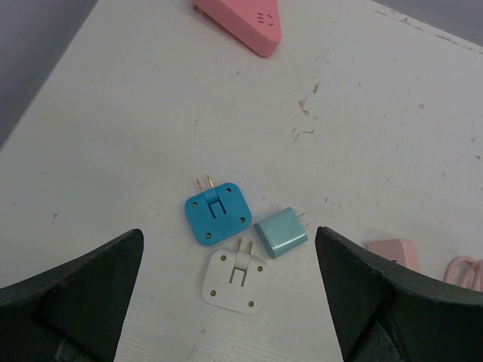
Suppose you drive the end effector forward by 20 inches. Would you still come up short of the salmon-pink plug block at (252, 20)? (Y/N) Answer: N
Gripper pointing at the salmon-pink plug block at (252, 20) with under 0.41 inches of offset from its axis? (Y/N) Answer: N
Please report the distance between the fingertips and the blue plug at (219, 214). Measure in inches. Answer: about 6.5 inches
Before grasping the teal plug at (281, 233), does the gripper need to go left? (Y/N) Answer: N
What forward advance puts the fingertips level with the teal plug at (281, 233)? Measure in inches. Answer: about 3.4 inches
